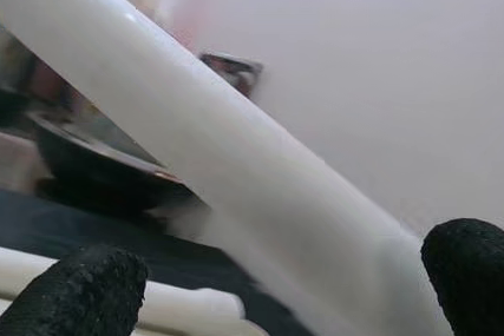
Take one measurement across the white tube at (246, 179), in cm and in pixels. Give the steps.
Physical span ≈ 2.8 cm
Edges: (215, 212), (290, 134)
Span in the image = √((290 - 215)² + (212 - 134)²) = 108 px
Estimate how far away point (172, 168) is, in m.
0.127
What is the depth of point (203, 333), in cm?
42.1
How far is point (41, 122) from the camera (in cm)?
90.1
